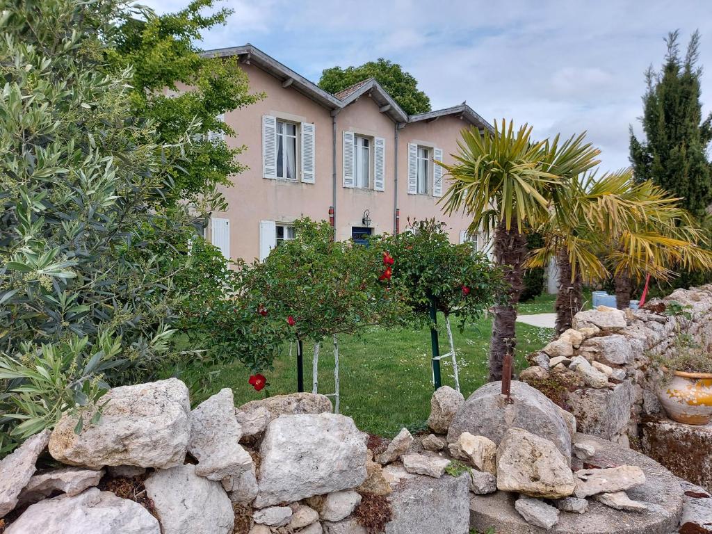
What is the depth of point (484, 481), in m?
3.154
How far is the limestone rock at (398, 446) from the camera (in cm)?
311.1
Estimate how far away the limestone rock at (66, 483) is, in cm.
189.6
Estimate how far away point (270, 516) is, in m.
2.385
